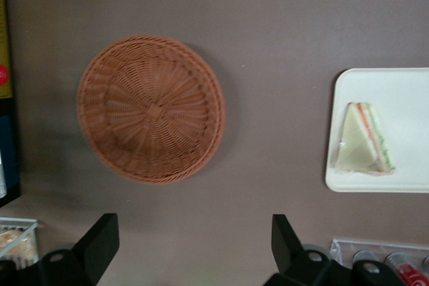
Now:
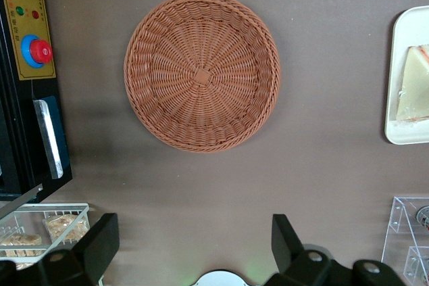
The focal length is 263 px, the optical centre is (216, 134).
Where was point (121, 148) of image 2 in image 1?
[73, 170]
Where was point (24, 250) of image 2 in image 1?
out of view
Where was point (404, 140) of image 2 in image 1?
[343, 187]
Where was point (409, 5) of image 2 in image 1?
[350, 65]
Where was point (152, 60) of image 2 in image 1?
[107, 90]
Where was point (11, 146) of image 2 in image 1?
out of view
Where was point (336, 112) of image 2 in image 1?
[281, 155]
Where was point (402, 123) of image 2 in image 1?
[341, 172]
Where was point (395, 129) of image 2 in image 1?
[335, 176]
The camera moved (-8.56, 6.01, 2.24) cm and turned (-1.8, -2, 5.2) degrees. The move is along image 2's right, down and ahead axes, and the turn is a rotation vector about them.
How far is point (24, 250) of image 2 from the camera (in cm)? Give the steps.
In image 1: out of view, so can't triangulate
Estimated depth ≈ 53.2 cm
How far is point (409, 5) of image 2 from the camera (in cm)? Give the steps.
In image 1: (350, 65)
Lens distortion: small
With the camera's turn undone = (350, 65) rotated by (1.8, 2, -5.2) degrees = (356, 42)
Parallax in x = 356 - 409 = -53 px
Pixels from centre = 356 - 216 = 140 px
Depth = (focal length × move right - pixels from centre × move ahead) / parallax = (263 × (-8.56) - 140 × 2.24) / (-53) = (-2251.28 - 313.6) / (-53) = -2564.88 / (-53) = 48.4 cm
